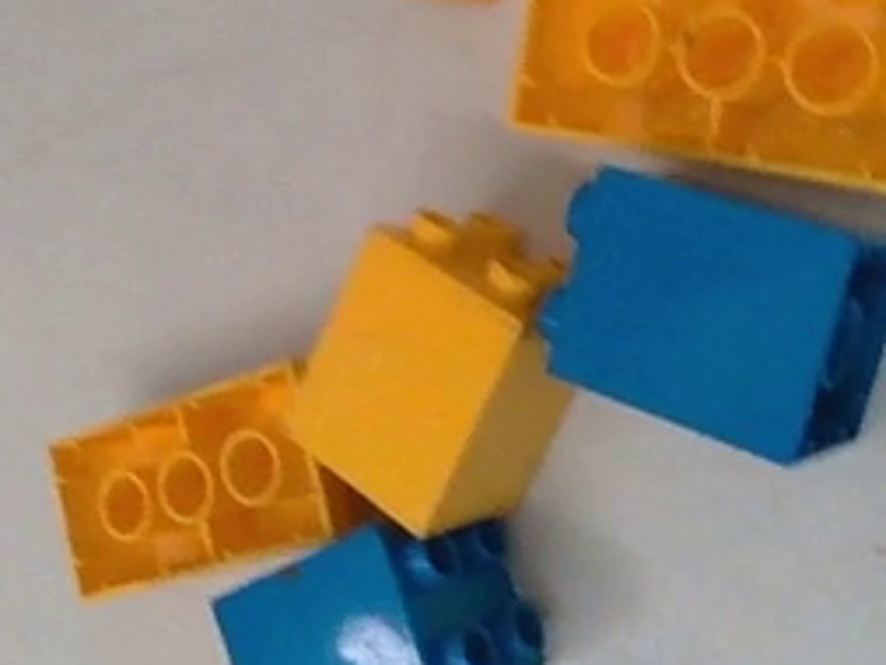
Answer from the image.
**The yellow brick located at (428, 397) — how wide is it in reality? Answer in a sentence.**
The yellow brick located at (428, 397) has a width of 4 centimeters.

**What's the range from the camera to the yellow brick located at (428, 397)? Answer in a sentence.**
The yellow brick located at (428, 397) has a depth from the camera of 21 centimeters.

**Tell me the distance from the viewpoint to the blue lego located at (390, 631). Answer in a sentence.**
The blue lego located at (390, 631) lies at roughly 21 centimeters from the camera.

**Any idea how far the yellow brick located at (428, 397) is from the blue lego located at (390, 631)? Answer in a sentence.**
The 3D distance between the yellow brick located at (428, 397) and the blue lego located at (390, 631) comes to 4 centimeters.

